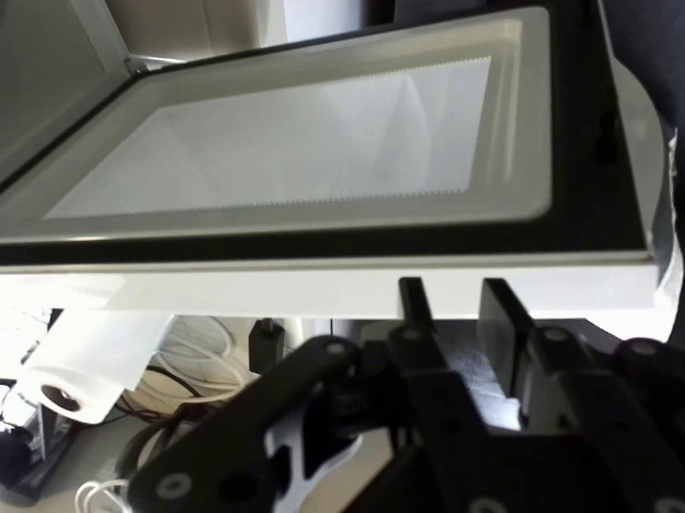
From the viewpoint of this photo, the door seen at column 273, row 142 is 35.5 centimetres away.
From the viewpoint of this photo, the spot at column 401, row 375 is 10.6 centimetres away.
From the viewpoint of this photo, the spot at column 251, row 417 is 9.7 centimetres away.
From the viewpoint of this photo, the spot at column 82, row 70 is 51.1 centimetres away.
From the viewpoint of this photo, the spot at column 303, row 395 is 10.3 centimetres away.
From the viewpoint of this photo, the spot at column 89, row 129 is 43.7 centimetres away.
